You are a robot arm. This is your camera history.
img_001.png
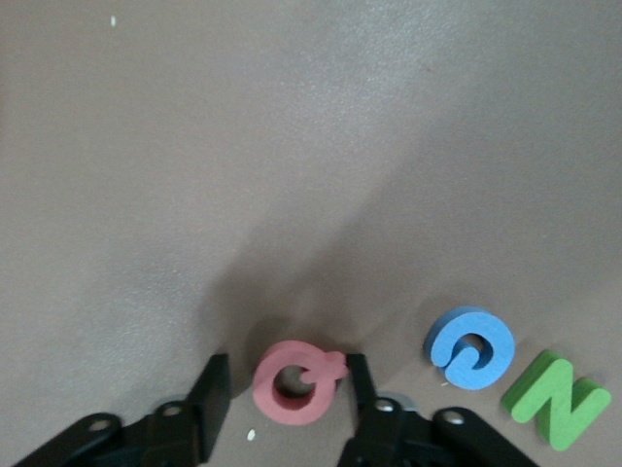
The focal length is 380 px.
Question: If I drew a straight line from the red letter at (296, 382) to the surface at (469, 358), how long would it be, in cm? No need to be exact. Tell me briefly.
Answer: Straight line: 7 centimetres.

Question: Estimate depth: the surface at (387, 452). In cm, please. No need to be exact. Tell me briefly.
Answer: It's roughly 9 centimetres from the lens.

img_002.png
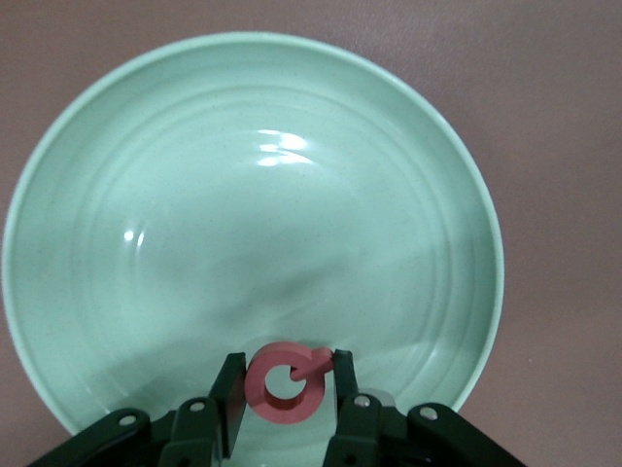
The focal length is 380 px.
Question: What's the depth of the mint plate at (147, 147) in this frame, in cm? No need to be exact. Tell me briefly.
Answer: It's roughly 16 centimetres from the lens.

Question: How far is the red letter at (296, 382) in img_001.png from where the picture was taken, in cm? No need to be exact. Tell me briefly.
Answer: Looks like 15 centimetres.

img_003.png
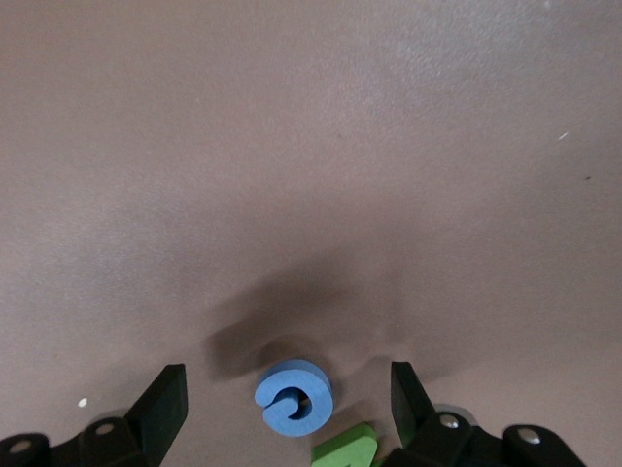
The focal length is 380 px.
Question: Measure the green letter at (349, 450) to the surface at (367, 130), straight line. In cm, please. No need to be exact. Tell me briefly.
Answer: About 13 centimetres, straight-line.

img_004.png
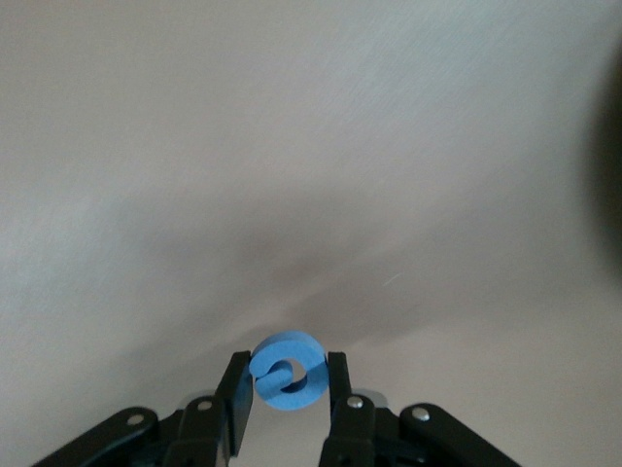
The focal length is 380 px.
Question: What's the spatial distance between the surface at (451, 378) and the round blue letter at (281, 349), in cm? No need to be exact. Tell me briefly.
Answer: The distance is about 10 centimetres.

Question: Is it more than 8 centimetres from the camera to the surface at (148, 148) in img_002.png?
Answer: yes

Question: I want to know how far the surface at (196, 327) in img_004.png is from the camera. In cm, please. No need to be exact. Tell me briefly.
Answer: I'd estimate 19 centimetres.

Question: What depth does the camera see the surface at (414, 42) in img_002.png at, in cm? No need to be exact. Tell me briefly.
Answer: The depth is 16 centimetres.

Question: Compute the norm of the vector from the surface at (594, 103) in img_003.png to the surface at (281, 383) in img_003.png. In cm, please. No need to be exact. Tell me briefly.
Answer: Just about 16 centimetres.

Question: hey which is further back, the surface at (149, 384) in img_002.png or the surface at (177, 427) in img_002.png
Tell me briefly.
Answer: I think the surface at (149, 384) in img_002.png.

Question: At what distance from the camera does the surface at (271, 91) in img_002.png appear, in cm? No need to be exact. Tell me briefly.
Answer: Its depth is about 15 centimetres.

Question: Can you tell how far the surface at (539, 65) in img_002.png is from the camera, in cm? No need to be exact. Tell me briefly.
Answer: Maybe 16 centimetres.

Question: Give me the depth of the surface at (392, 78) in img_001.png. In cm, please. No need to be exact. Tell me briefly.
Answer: Its depth is about 14 centimetres.

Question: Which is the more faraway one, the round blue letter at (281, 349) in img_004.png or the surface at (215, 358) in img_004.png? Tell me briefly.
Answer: The surface at (215, 358) in img_004.png, it's more distant.

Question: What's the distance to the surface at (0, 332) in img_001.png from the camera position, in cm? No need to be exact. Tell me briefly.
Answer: Maybe 15 centimetres.

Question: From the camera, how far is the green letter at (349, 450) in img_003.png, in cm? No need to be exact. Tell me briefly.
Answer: I'd say 16 centimetres.

